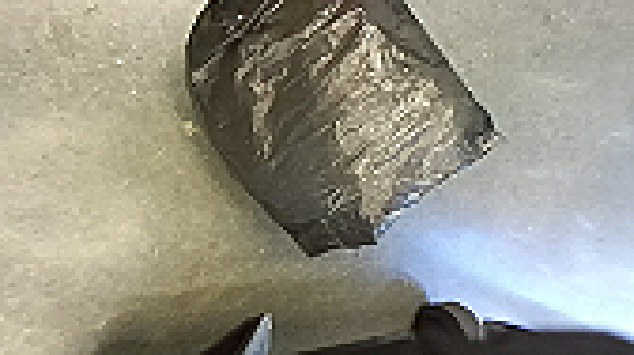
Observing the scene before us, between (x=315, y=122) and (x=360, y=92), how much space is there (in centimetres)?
5.3

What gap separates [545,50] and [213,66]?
2.546ft

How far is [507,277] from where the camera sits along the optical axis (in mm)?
880

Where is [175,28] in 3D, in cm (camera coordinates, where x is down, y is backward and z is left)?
(-20.1, -46.1, 19.1)

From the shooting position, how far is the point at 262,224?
21.73 inches

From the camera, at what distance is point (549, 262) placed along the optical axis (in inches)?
37.57

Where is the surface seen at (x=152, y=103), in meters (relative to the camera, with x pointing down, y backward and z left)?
(-0.099, -0.463, 0.222)

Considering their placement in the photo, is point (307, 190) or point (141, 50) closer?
point (307, 190)

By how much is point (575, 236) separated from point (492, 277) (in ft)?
1.170

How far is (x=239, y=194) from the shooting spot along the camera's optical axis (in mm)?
529

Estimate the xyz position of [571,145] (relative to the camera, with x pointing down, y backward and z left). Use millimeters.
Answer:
(-82, -885, -660)

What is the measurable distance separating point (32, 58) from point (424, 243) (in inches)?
27.83

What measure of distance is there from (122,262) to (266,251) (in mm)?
205

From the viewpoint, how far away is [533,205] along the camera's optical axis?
0.888 meters

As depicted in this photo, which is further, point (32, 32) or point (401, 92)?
point (32, 32)

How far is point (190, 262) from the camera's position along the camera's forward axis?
0.513 meters

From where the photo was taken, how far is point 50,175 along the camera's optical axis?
16.96 inches

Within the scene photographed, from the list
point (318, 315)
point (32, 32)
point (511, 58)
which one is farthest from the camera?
point (511, 58)

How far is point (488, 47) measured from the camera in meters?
0.698

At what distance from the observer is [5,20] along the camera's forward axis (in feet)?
1.289

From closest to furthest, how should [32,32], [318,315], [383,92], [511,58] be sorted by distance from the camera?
[383,92]
[32,32]
[318,315]
[511,58]

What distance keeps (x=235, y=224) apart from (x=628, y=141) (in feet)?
3.860

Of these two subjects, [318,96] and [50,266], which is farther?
[50,266]
